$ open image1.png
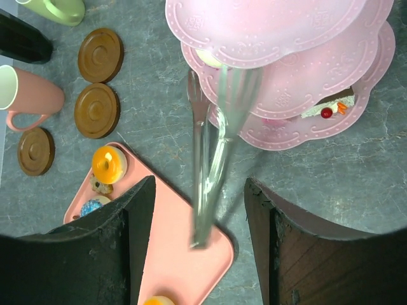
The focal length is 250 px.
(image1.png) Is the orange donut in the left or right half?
left
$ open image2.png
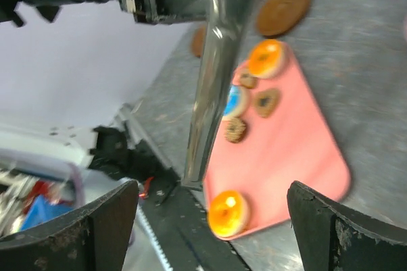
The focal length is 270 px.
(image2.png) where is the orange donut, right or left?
right
